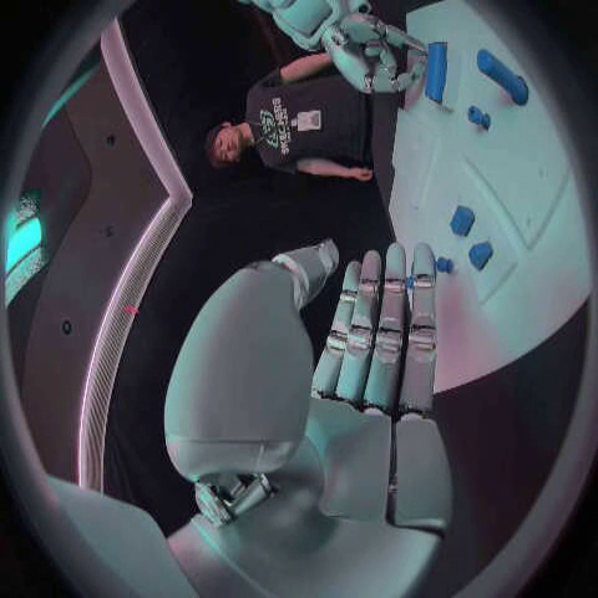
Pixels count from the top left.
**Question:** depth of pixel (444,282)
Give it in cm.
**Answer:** Somewhere near 17.5 centimetres.

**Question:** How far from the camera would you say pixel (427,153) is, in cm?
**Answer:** Around 17.5 centimetres.

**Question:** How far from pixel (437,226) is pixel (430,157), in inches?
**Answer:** I get 3.4 inches.

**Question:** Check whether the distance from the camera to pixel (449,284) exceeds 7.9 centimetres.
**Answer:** yes

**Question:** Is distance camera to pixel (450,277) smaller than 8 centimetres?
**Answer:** no

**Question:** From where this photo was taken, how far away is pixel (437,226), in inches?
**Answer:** Its depth is about 7.1 inches.

